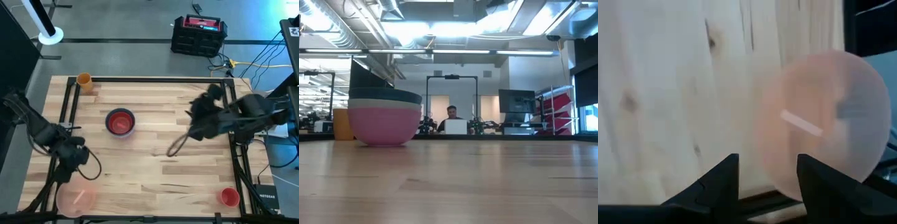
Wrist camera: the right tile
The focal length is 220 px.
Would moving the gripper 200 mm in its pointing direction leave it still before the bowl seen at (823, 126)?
yes
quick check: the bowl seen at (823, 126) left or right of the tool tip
right
